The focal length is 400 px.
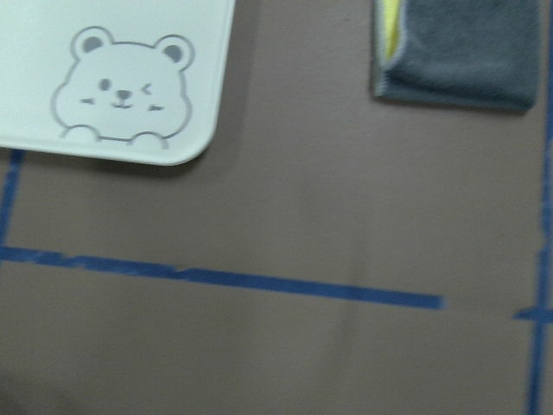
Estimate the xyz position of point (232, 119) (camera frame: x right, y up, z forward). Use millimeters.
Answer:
(-34, 65, 301)

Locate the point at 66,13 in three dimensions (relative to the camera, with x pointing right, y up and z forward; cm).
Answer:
(-16.5, 15.1, 31.1)

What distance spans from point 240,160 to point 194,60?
0.09 metres

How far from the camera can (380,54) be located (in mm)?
302

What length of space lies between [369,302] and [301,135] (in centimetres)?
13.1

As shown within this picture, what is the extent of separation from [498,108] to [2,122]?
14.74 inches

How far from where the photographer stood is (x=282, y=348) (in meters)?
0.28

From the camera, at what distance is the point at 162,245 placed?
0.944ft

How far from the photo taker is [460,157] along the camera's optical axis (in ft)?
0.98

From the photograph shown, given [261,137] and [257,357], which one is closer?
[257,357]

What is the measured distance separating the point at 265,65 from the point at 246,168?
8.2 centimetres

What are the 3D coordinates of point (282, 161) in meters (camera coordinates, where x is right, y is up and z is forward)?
(0.004, 0.033, 0.298)

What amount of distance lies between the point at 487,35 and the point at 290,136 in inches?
6.42

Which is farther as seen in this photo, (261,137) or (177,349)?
(261,137)

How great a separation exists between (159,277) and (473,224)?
0.761 ft

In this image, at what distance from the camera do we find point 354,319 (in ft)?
0.93

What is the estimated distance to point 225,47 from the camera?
306 mm

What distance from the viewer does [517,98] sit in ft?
0.97

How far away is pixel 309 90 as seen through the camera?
1.001 feet

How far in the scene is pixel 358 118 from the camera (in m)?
0.30
